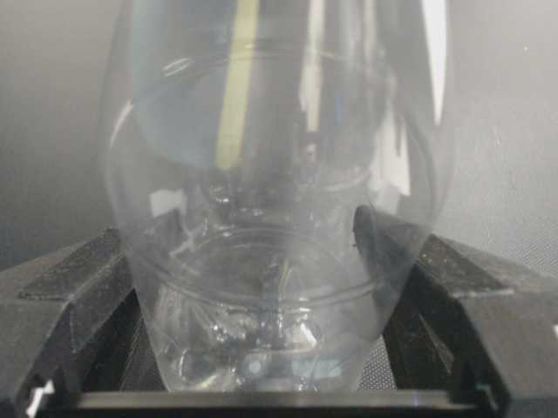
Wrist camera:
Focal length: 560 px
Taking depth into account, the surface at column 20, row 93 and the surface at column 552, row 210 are 10.0 inches apart.
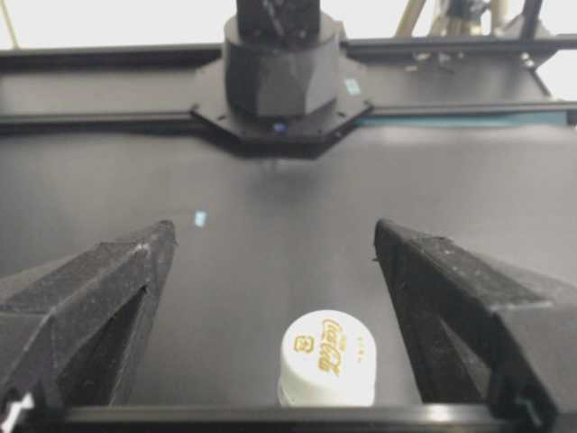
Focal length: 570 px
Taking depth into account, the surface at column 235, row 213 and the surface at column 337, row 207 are 2.7 inches apart.
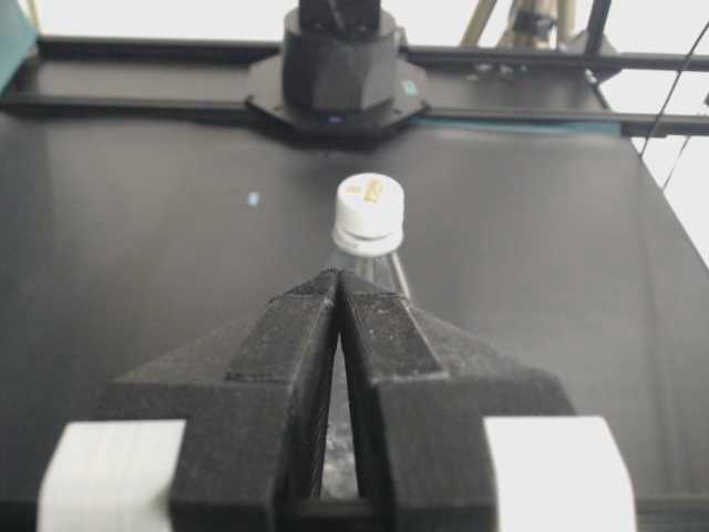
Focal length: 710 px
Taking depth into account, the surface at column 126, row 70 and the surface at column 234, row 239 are 12.7 inches apart.
